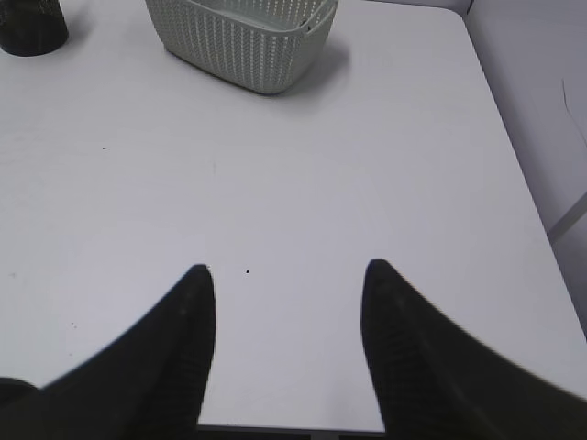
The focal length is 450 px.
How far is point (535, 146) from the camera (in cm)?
50.7
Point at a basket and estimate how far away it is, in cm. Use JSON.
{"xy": [258, 45], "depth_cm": 45.6}
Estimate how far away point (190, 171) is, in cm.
43.9
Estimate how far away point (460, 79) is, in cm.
57.0
